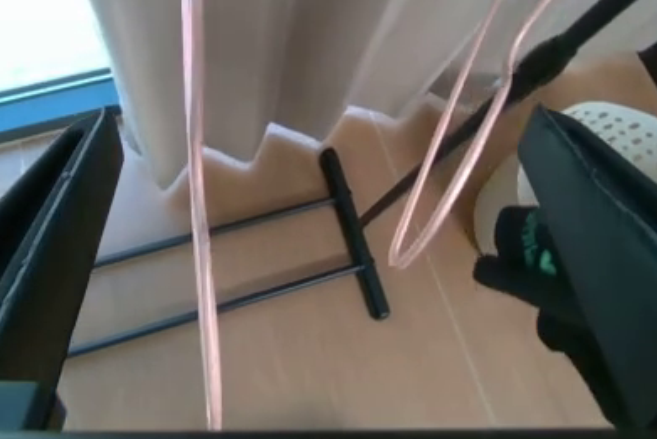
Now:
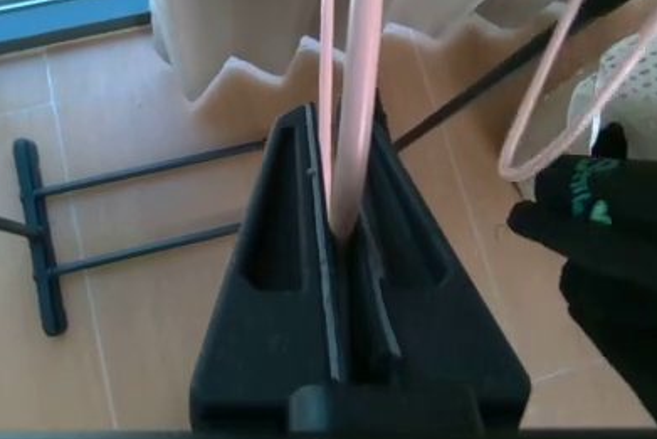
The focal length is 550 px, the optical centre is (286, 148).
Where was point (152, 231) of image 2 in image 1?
[125, 318]
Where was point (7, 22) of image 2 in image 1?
out of view
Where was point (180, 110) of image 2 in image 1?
[152, 197]
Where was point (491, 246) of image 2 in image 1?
[463, 316]
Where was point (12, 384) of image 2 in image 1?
out of view
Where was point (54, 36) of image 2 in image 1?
[28, 130]
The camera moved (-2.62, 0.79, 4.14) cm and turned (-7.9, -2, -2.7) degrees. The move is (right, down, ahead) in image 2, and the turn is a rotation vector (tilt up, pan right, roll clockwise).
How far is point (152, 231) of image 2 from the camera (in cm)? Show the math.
Same point in image 1: (125, 318)
Lens distortion: small
Corrected for the turn = (125, 318) rotated by (7.9, 2, 2.7) degrees = (145, 230)
Disparity in x = 145 − 152 = -7 px, too small to triangulate
Estimated depth ≈ 110.8 cm
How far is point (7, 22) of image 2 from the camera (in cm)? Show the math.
Same point in image 1: out of view, so can't triangulate
Estimated depth ≈ 113.0 cm
